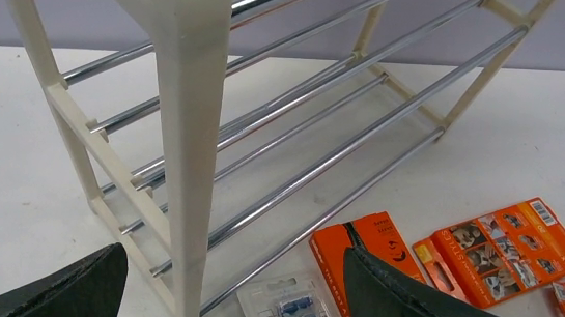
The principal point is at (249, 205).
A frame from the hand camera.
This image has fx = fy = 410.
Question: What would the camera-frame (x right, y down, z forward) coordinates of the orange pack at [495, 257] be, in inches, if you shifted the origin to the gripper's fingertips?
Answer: [11.4, 1.7, 12.6]

